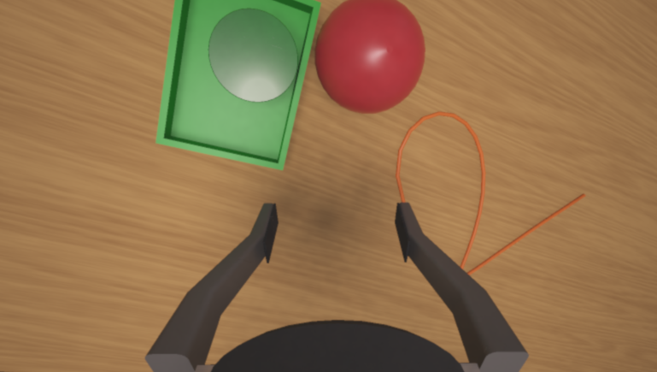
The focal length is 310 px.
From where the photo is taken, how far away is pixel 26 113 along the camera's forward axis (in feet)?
0.632

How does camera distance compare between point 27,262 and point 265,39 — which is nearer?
point 265,39

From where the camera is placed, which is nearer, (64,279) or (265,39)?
(265,39)

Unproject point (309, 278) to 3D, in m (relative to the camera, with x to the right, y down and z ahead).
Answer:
(-0.015, 0.078, 0.259)

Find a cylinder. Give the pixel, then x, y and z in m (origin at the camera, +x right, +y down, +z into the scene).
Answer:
(253,55), at (-0.042, -0.074, 0.176)

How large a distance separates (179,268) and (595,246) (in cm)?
40.5

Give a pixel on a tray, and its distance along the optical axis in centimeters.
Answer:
(204, 100), 20.6 centimeters

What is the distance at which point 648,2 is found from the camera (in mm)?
254

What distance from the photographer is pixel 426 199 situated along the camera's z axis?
10.29 inches

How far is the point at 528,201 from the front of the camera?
0.283 meters

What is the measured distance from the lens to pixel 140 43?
0.194 m

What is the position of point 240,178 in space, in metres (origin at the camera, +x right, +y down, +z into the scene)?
(-0.064, -0.006, 0.227)

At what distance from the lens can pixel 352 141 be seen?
0.773 ft

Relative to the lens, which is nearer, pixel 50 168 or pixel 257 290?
pixel 50 168

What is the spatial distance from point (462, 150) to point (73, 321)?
0.329m

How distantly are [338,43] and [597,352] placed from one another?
47.4 centimetres

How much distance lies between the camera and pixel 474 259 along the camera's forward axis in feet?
0.946

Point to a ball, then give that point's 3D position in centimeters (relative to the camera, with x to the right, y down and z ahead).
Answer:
(370, 53), at (2.2, -6.8, 15.8)

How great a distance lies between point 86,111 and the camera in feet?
0.650

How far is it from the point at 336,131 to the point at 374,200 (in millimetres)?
66
